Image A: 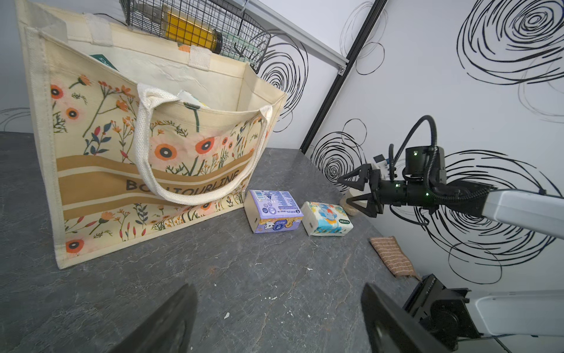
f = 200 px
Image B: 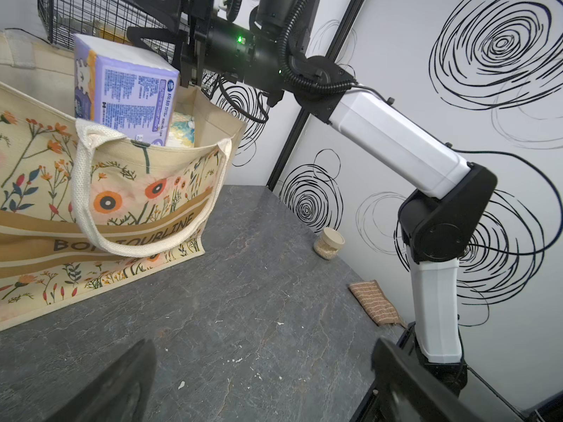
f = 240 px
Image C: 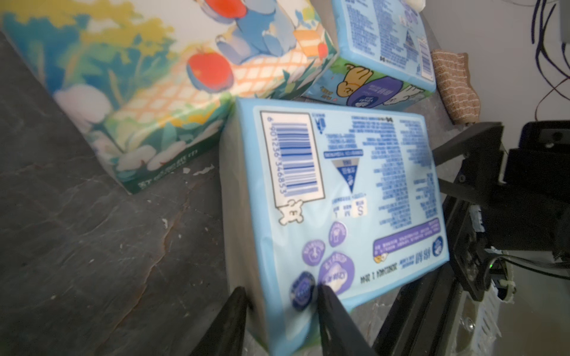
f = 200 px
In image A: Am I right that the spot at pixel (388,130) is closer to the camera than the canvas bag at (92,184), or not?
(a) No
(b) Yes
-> (a)
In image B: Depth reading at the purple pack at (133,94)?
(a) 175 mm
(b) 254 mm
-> (b)
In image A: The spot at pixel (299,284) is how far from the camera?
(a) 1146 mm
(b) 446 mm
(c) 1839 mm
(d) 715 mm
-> (b)
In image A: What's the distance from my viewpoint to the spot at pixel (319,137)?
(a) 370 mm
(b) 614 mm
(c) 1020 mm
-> (c)
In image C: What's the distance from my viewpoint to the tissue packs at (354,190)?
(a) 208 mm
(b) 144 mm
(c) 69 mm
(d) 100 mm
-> (d)
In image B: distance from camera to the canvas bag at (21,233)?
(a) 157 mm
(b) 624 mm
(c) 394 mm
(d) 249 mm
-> (d)
